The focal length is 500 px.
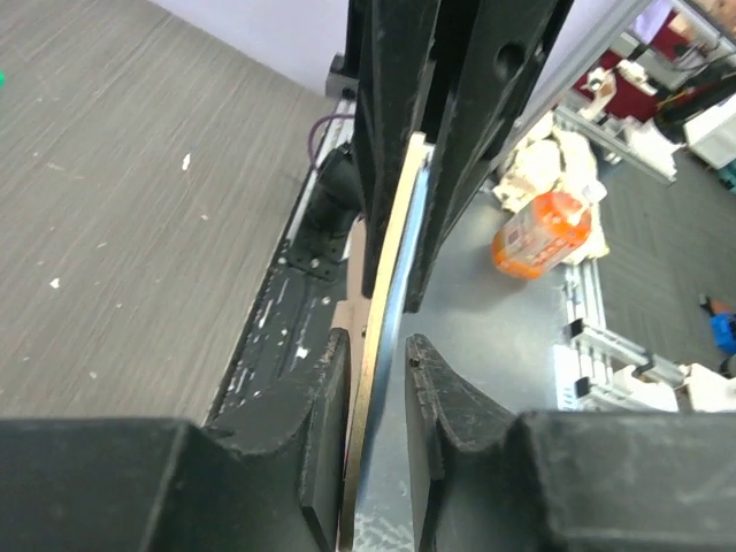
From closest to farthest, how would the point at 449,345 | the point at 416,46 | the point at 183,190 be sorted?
the point at 416,46 < the point at 183,190 < the point at 449,345

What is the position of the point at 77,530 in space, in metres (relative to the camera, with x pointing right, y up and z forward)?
(-0.017, -0.015, 0.030)

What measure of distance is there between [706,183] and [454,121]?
4832 mm

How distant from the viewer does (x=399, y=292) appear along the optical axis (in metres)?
0.135

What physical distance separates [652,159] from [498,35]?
1421mm

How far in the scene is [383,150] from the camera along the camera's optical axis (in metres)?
0.153

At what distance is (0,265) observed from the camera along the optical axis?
495 mm

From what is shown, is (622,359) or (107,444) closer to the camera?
(107,444)

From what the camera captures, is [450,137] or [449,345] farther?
[449,345]

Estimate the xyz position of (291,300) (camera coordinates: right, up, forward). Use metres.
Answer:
(-0.095, -0.031, 0.625)

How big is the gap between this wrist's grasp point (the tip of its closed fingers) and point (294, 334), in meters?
0.465

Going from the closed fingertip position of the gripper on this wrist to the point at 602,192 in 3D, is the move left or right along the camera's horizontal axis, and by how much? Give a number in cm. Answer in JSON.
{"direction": "right", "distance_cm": 34.3}

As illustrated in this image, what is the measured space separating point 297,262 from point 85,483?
0.626 m

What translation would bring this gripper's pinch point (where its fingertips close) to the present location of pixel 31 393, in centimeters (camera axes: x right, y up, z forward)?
(-30.4, -8.7, 30.2)

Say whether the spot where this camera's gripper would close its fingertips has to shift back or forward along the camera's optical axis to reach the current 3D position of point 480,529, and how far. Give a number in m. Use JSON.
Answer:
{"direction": "back", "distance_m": 0.102}

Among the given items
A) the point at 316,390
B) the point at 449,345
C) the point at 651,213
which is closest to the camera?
the point at 316,390

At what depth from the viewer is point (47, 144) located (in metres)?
0.586

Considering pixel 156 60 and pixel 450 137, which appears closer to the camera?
pixel 450 137

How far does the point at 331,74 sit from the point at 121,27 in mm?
702

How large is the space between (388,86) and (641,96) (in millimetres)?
1372

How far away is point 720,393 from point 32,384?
1006 mm

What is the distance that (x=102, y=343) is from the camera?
1.644 feet

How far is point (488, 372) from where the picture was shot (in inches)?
27.98

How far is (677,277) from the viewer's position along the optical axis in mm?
2941

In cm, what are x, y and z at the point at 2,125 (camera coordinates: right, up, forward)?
(-41.5, 17.1, 57.3)

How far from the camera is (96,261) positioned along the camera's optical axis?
0.541 meters

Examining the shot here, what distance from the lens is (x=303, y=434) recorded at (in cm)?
7.4
